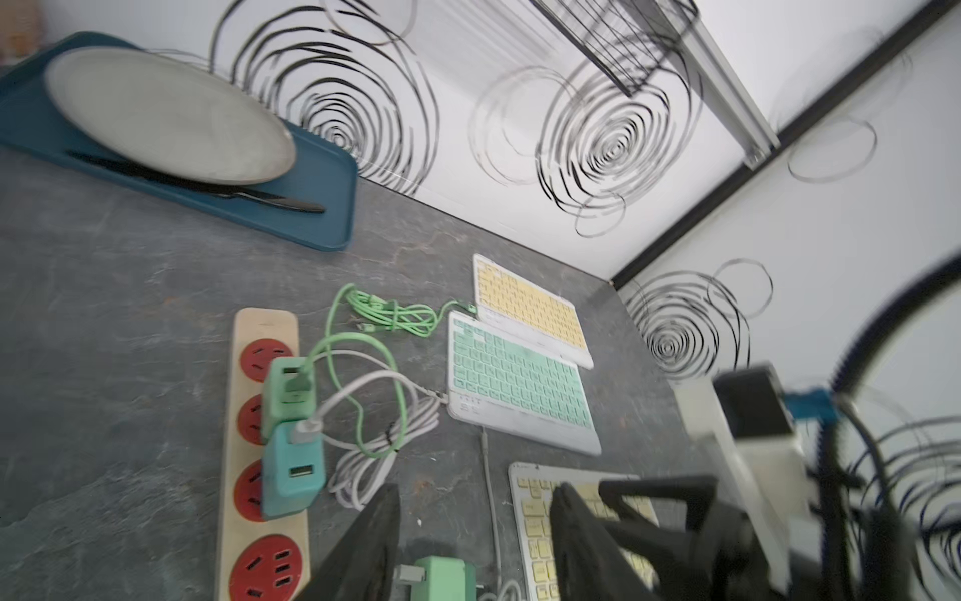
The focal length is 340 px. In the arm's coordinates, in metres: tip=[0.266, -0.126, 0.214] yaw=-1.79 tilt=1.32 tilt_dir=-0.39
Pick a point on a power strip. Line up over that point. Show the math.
Power strip: pixel (275, 568)
Where the gripper would land: (298, 594)
Offset right in the image ~ -0.022 m
Offset up in the image ~ 0.006 m
Image right, in the arm's axes = (cos(yaw), sin(yaw)) = (cos(-1.79), sin(-1.79)) = (-0.217, -0.976)
Image up, in the arm's axes = (-sin(yaw), cos(yaw)) = (0.976, -0.217)
Move = offset right * image right + offset up * image up = -0.022 * (-0.217, -0.976) + 0.006 * (0.976, -0.217) = (0.011, 0.020) m
Target = tip + move = (0.266, -0.126) + (0.011, 0.020) = (0.277, -0.106) m
Distance to move = sqrt(0.011**2 + 0.020**2) = 0.023 m
Lined up before the move (within 0.02 m)? 0.023 >= 0.02, so no
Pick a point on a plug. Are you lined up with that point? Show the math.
Plug: pixel (288, 403)
Where the gripper would land: (298, 594)
Offset right in the image ~ -0.050 m
Offset up in the image ~ 0.075 m
Image right, in the arm's axes = (cos(yaw), sin(yaw)) = (cos(-1.79), sin(-1.79)) = (-0.217, -0.976)
Image up, in the arm's axes = (-sin(yaw), cos(yaw)) = (0.976, -0.217)
Move = offset right * image right + offset up * image up = -0.050 * (-0.217, -0.976) + 0.075 * (0.976, -0.217) = (0.084, 0.033) m
Target = tip + move = (0.266, -0.126) + (0.084, 0.033) = (0.350, -0.093) m
Distance to move = sqrt(0.084**2 + 0.033**2) = 0.090 m
Lined up (within 0.02 m)? 0.090 >= 0.02, so no
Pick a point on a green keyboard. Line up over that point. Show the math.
Green keyboard: pixel (502, 370)
Where the gripper would land: (298, 594)
Offset right in the image ~ 0.174 m
Offset up in the image ~ 0.225 m
Image right, in the arm's axes = (cos(yaw), sin(yaw)) = (cos(-1.79), sin(-1.79)) = (-0.217, -0.976)
Image up, in the arm's axes = (-sin(yaw), cos(yaw)) = (0.976, -0.217)
Move = offset right * image right + offset up * image up = 0.174 * (-0.217, -0.976) + 0.225 * (0.976, -0.217) = (0.182, -0.219) m
Target = tip + move = (0.266, -0.126) + (0.182, -0.219) = (0.448, -0.345) m
Distance to move = sqrt(0.182**2 + (-0.219)**2) = 0.285 m
Lined up before the move (within 0.02 m)? 0.285 >= 0.02, so no
